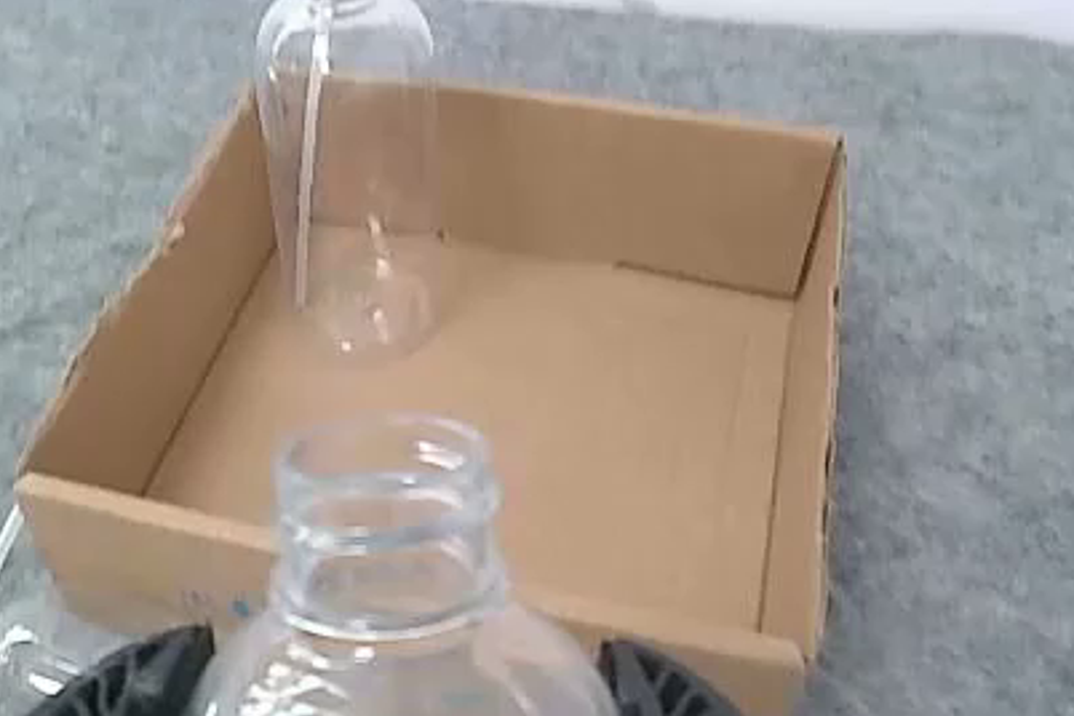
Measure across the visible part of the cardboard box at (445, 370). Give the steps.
Real size: about 16.3 cm
Endpoints: (104, 312), (831, 437)
Apparent size = sqrt((831 - 104)^2 + (437 - 312)^2) = 738 px
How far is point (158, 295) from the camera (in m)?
0.295
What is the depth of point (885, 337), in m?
0.340
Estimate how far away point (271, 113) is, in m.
0.288
